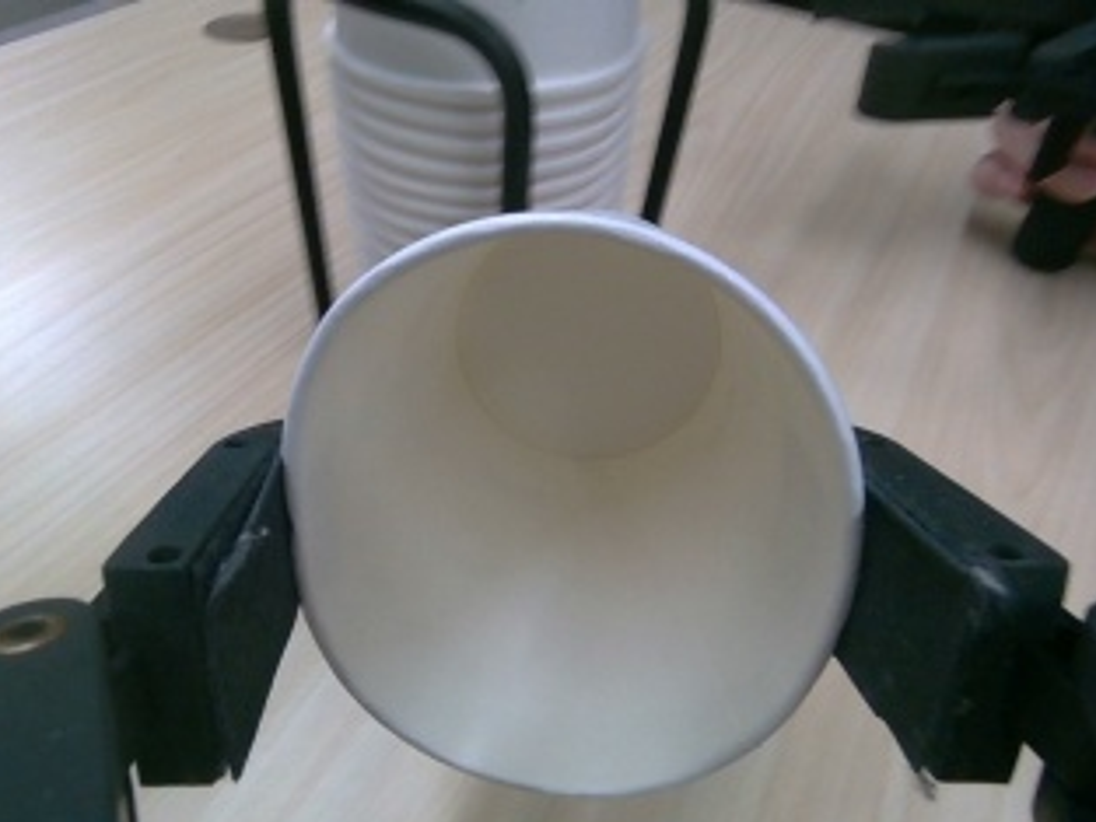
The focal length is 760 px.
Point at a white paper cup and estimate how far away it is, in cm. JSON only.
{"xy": [572, 456], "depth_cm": 15.1}
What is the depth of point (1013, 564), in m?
0.07
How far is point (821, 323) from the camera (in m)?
0.28
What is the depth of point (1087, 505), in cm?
22.8
